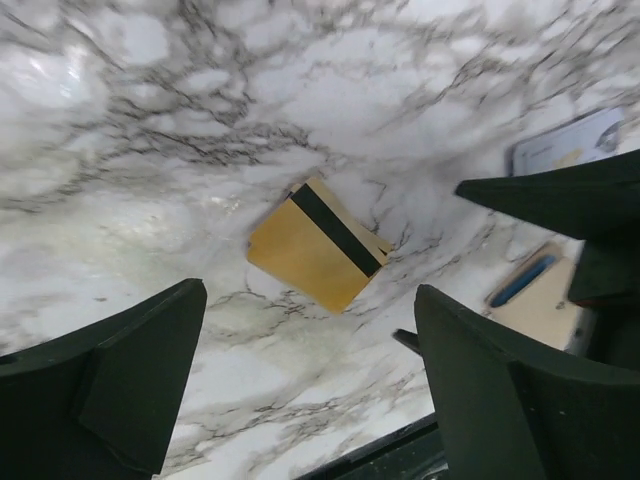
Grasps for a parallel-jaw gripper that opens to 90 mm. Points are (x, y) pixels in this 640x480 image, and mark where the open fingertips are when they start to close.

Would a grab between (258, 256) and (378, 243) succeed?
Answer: No

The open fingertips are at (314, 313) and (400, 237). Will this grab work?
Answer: Yes

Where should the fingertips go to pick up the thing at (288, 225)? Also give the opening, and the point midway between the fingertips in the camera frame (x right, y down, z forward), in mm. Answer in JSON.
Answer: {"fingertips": [[280, 295], [364, 201]], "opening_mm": 83, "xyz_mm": [-1, 3, 256]}

